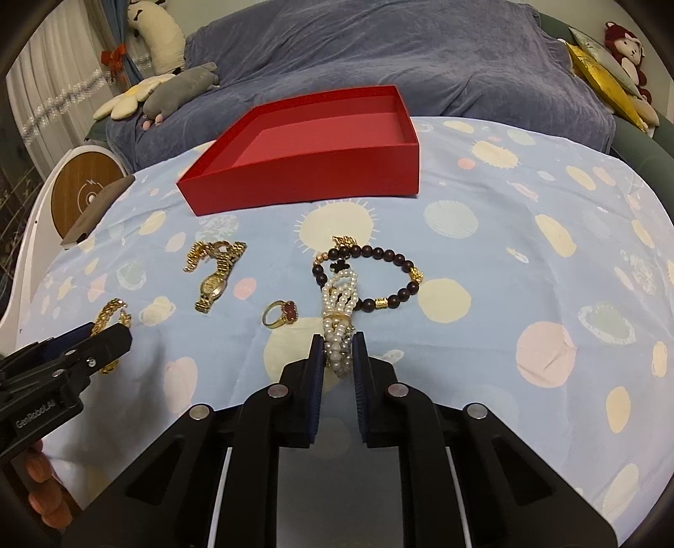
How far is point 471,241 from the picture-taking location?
0.178m

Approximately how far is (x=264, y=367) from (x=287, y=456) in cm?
5.5

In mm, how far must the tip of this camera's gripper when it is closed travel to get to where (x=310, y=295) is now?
52

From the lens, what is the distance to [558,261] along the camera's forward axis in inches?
5.90

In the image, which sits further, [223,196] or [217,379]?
[223,196]

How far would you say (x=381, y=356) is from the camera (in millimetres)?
138

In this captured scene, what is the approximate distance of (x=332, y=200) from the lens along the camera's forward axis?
0.755ft

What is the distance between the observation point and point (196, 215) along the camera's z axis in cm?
25.7

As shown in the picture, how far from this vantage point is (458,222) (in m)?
0.192

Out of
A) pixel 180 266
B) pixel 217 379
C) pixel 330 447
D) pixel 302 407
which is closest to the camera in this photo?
pixel 302 407

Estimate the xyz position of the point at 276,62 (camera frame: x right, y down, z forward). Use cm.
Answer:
(-28.3, -98.7, 89.1)

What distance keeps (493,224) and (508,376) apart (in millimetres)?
125

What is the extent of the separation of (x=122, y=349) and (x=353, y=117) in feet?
1.355

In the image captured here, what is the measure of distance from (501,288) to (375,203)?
12.5cm

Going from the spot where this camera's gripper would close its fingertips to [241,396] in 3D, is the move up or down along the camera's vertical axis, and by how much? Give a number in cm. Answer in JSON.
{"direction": "down", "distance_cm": 3.6}

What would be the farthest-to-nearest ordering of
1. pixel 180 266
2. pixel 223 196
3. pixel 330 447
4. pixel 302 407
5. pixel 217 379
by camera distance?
1. pixel 223 196
2. pixel 180 266
3. pixel 217 379
4. pixel 330 447
5. pixel 302 407

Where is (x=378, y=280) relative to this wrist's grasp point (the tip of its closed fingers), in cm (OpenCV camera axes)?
(2.6, -3.2, 4.2)

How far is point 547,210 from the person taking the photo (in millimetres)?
184

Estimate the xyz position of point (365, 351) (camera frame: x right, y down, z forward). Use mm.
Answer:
(12, 33, 105)

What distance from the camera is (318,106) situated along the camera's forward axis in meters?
0.358

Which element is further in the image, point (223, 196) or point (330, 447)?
point (223, 196)

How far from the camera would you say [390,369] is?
93 millimetres

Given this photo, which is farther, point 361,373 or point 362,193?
point 362,193

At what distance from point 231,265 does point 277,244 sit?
43mm

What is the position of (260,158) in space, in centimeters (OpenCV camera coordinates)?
(-10.5, -15.7, 31.8)

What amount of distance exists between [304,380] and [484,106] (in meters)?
0.880

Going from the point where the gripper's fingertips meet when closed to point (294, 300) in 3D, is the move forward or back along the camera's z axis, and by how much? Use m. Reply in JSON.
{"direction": "forward", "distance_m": 0.042}
